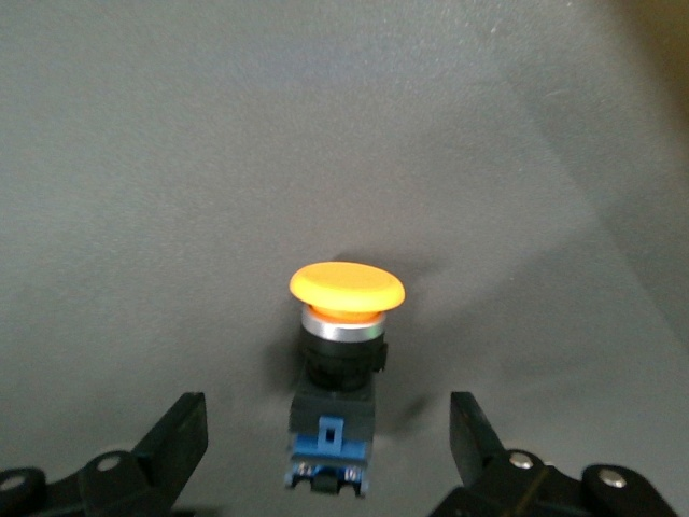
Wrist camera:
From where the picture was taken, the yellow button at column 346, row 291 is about 13.6 centimetres away.
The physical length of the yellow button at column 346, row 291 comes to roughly 4.0 centimetres.
